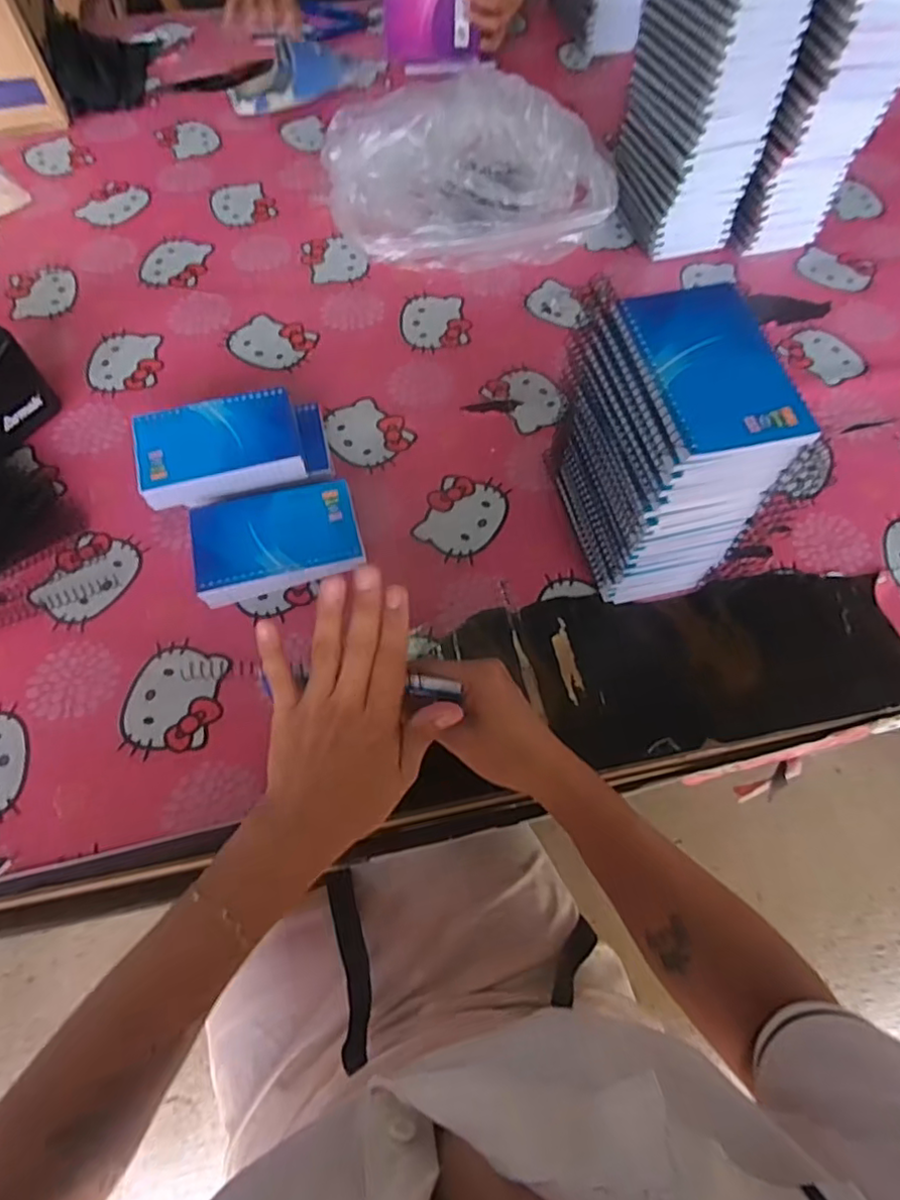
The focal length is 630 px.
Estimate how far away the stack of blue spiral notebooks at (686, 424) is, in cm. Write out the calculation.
Edges: (680, 290), (680, 594)
Physical size ≈ 22.7 cm
Apparent size = 594 - 290 = 304 px
Distance = focal length * physical size / apparent size = 630 * 22.7 / 304 = 47.0 cm
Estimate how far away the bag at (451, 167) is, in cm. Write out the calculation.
Edges: (323, 167), (613, 167)
Physical size ≈ 32.2 cm
Apparent size = 613 - 323 = 290 px
Distance = focal length * physical size / apparent size = 630 * 32.2 / 290 = 70.0 cm
